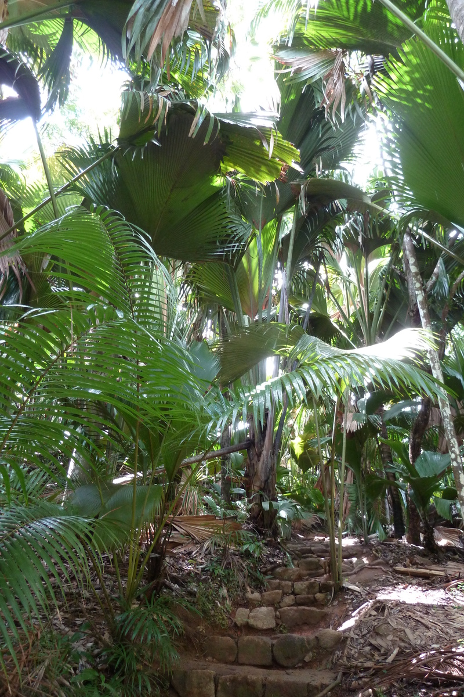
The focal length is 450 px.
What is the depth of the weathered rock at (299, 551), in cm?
428.9
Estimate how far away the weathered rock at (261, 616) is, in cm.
313.1
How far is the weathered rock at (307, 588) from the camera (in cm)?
345.3
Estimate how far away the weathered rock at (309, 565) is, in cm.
388.3
